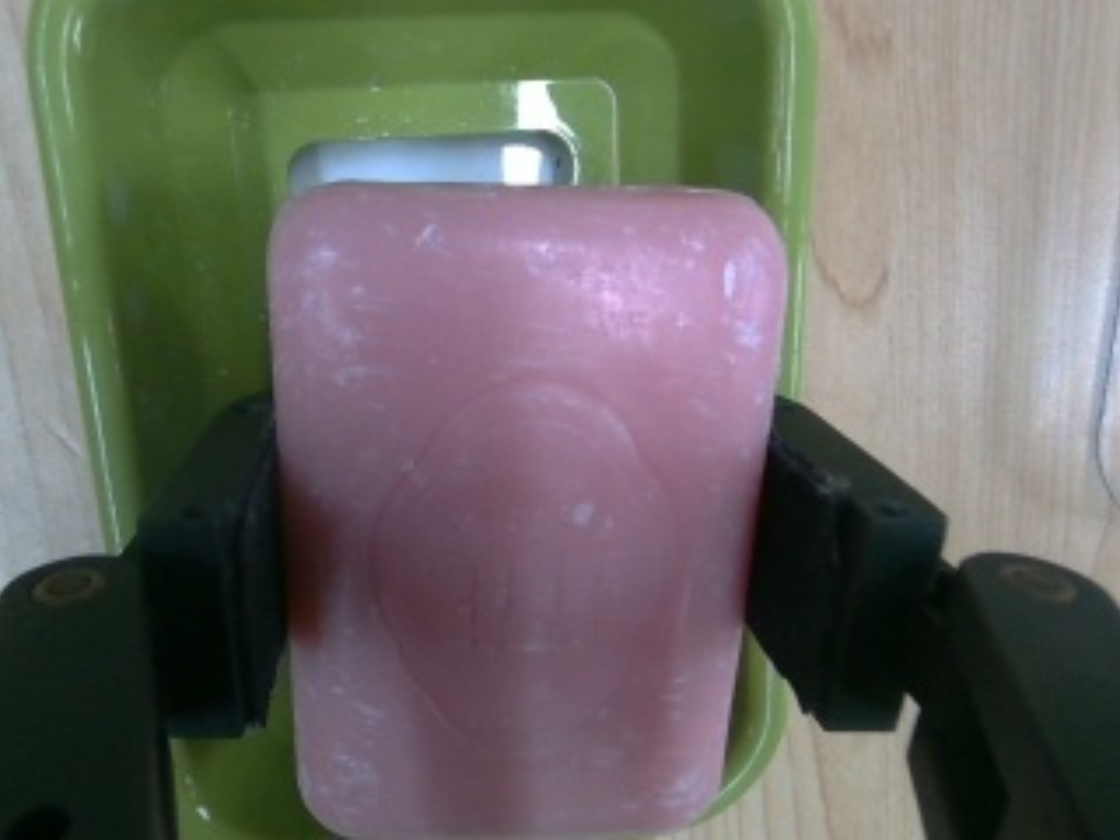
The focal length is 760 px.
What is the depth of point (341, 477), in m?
0.07
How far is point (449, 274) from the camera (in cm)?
6.4
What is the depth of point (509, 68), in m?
0.11
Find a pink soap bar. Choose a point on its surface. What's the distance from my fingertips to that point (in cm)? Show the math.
Where the fingertips would meet: at (524, 463), depth ~ 11.2 cm
Pink soap bar: at (523, 330), depth ~ 6.5 cm
Forward = object depth - fingertip depth = 6.5 - 11.2 = -4.7 cm
Right of the fingertips ~ -0.4 cm
Down from the fingertips ~ -1.4 cm
Total distance = sqrt(forward**2 + right**2 + down**2) = sqrt((-4.7)**2 + (-0.4)**2 + (-1.4)**2) = 4.9 cm
